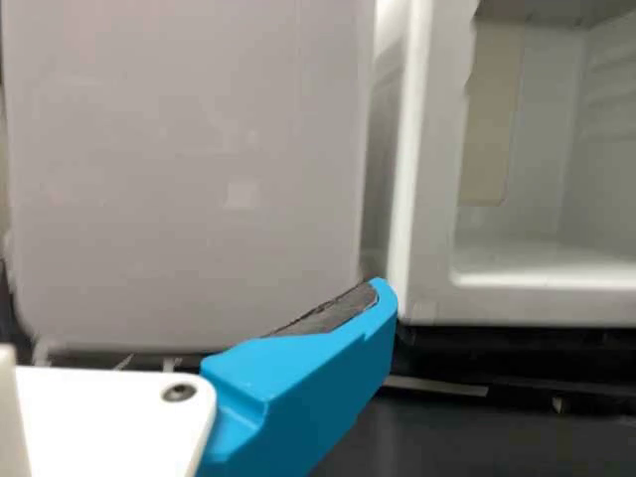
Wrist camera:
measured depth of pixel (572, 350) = 35.7 cm
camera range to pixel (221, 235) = 35.2 cm
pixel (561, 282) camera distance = 35.1 cm
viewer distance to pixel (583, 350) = 35.7 cm
